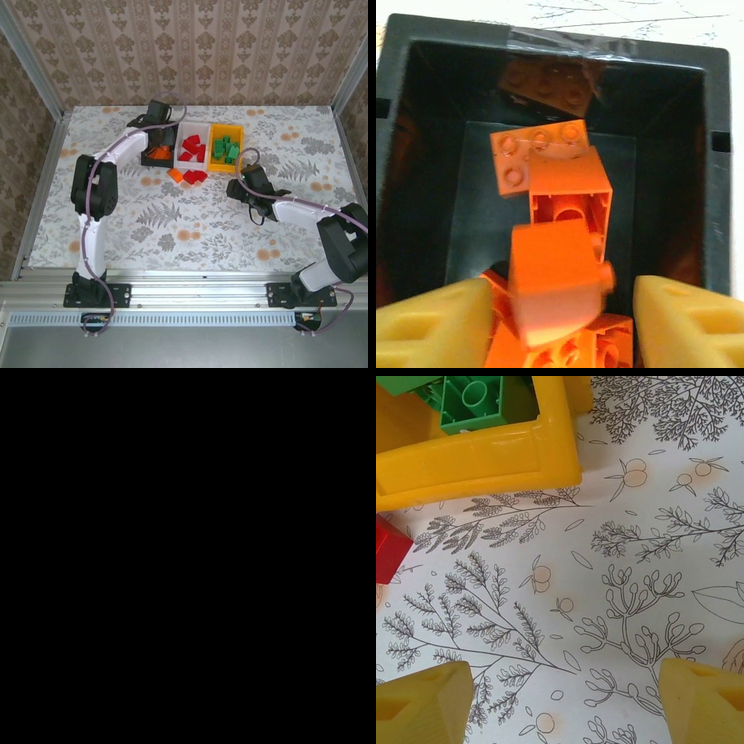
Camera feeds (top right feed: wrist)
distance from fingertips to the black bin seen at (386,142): 2.8 inches
